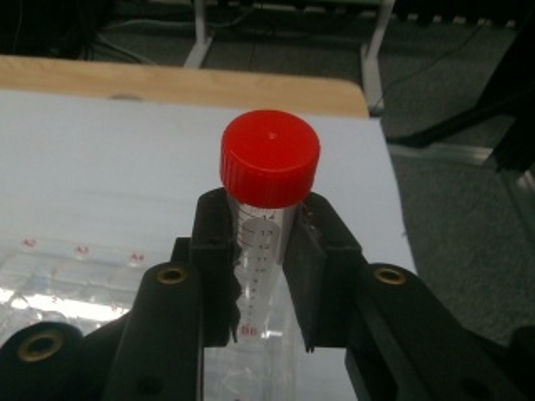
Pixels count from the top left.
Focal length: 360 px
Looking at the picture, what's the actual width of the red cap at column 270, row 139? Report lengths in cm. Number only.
1.9
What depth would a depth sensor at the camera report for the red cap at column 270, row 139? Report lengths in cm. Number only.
7.3
